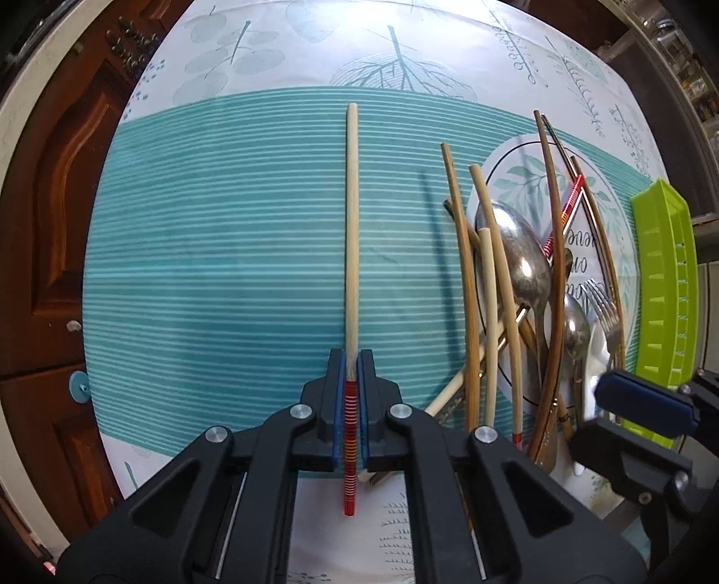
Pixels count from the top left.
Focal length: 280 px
The distance from the pale bamboo chopstick at column 352, row 224 to the spot at column 475, row 421 is twelve centimetres.
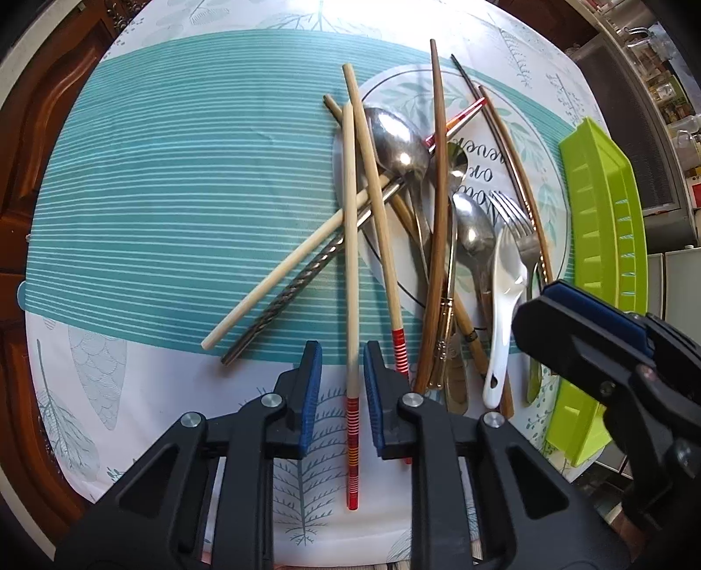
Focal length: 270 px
The distance from the counter at column 175, row 197 to the red-striped bamboo chopstick at column 351, row 307 is eleven centimetres.
